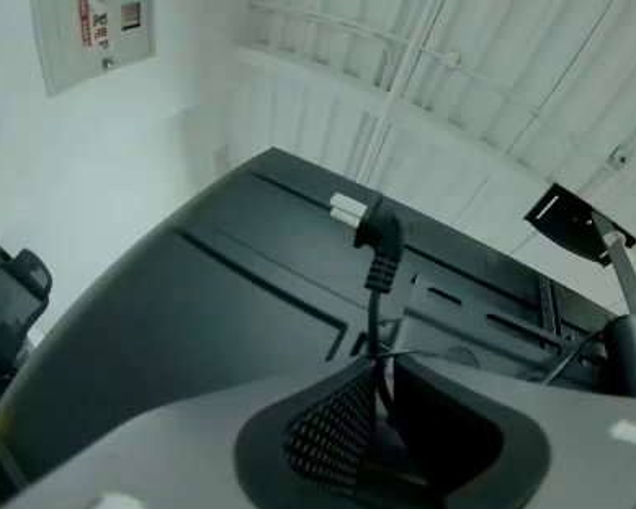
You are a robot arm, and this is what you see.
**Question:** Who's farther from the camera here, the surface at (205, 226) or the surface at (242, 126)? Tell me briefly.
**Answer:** It's the surface at (242, 126).

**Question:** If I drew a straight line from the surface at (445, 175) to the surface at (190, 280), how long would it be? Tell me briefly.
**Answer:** Roughly 1.7 metres in a straight line.

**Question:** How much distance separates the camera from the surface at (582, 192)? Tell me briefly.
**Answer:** It's about 1.0 metres away.

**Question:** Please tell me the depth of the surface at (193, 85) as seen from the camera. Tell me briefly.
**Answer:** Around 1.4 metres.

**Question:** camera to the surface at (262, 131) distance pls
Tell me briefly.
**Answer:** The camera is 2.1 metres from the surface at (262, 131).

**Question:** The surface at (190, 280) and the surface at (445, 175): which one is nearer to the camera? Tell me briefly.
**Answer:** Looks like the surface at (190, 280).

